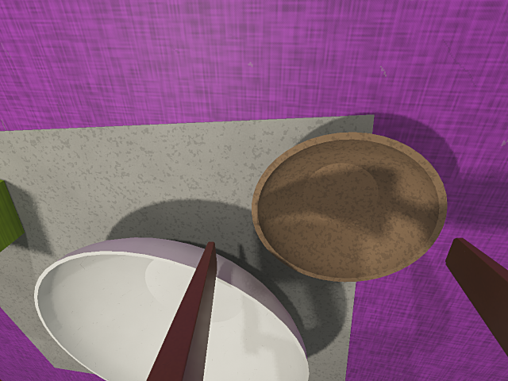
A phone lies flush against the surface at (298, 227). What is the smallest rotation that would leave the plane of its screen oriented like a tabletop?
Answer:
38 degrees
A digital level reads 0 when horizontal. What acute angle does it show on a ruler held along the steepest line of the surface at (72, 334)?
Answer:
66 degrees
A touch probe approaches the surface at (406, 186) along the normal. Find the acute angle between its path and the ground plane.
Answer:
50 degrees
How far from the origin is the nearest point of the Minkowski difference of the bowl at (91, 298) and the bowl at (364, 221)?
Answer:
0.7 inches
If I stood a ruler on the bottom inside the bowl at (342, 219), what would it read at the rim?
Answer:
0.9 inches
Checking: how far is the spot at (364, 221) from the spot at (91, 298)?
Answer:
8.3 inches
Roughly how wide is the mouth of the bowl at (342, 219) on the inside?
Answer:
3.4 inches
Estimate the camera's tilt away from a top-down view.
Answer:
35 degrees
